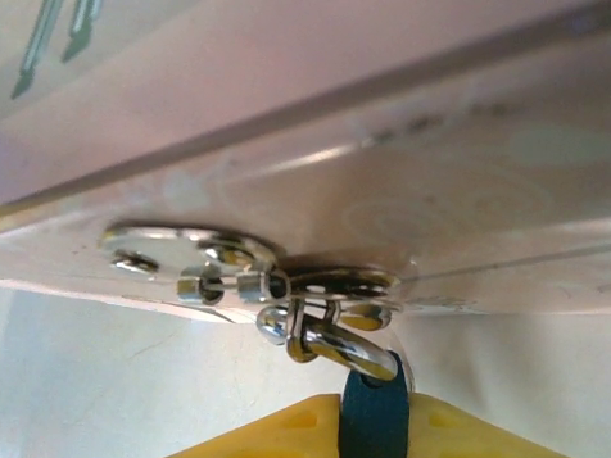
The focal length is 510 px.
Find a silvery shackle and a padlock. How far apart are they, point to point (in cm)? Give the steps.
Silvery shackle: at (343, 349), depth ≈ 7.7 cm
Padlock: at (372, 440), depth ≈ 7.7 cm
Offset across the image ≈ 1.5 cm
Depth offset = 7.7 − 7.7 = 0.0 cm
Straight-line distance = √(offset across the image² + depth offset²) = √(1.5² + 0.0²) = 1.5 cm
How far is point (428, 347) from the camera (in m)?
0.115
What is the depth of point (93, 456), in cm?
18.6
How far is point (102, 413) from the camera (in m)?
0.189
